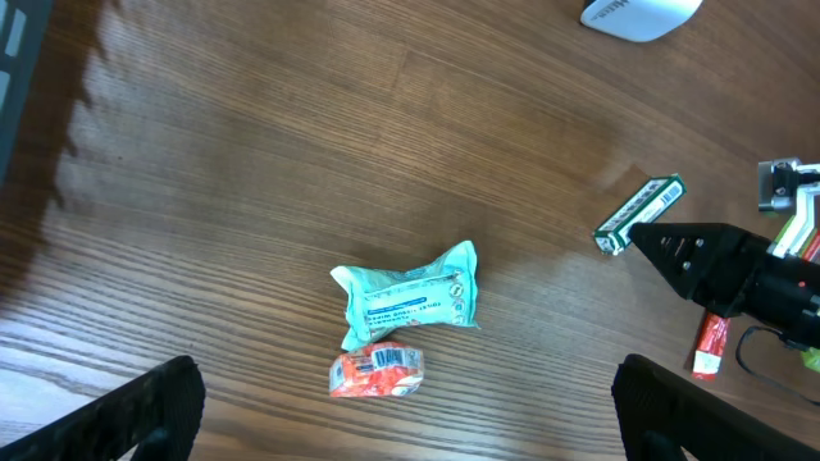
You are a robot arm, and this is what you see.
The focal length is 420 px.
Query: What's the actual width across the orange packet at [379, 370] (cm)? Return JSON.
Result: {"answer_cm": 4.1}
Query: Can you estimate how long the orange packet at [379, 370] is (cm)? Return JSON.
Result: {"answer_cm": 7.3}
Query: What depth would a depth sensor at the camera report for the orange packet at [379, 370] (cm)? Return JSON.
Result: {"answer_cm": 33.0}
